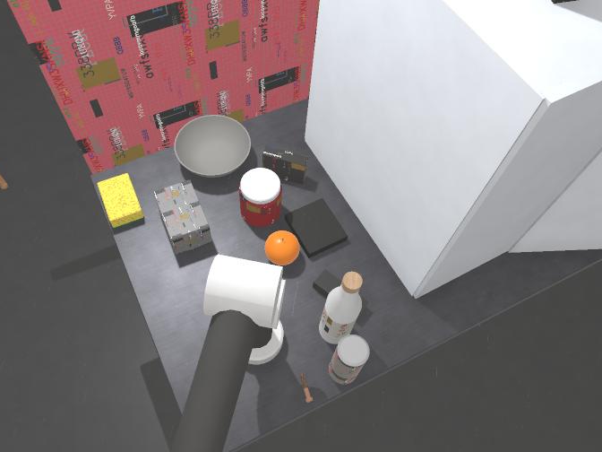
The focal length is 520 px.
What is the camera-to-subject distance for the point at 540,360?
1.877 metres

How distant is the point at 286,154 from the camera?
1109mm

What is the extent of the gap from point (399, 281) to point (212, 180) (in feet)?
1.509

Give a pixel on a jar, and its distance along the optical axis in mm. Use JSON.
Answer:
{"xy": [260, 196], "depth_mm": 1014}

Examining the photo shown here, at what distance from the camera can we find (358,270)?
3.491 feet

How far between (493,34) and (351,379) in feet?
1.968

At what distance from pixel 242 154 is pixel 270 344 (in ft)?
1.457

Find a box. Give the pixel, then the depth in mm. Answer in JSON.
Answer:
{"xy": [183, 216], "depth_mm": 1021}

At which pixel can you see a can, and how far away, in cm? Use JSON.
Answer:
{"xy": [348, 359], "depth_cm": 83.6}

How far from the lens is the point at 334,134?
1.062 m

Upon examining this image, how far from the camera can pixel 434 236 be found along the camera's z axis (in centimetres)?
87.2

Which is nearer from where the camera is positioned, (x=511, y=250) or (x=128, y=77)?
(x=511, y=250)

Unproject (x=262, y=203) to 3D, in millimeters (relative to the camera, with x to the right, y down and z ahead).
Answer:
(-75, -45, 1018)

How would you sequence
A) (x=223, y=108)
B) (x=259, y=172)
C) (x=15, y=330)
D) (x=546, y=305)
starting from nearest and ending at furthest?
1. (x=259, y=172)
2. (x=223, y=108)
3. (x=15, y=330)
4. (x=546, y=305)

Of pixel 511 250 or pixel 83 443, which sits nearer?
pixel 511 250

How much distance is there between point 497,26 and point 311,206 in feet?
1.864

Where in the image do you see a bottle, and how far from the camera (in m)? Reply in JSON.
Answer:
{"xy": [341, 308], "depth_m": 0.849}

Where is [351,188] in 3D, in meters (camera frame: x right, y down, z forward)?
(0.106, -0.078, 1.094)

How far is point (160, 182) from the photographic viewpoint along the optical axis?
1.139 metres

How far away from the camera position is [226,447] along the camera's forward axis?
881 millimetres

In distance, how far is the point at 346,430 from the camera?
171.1 centimetres
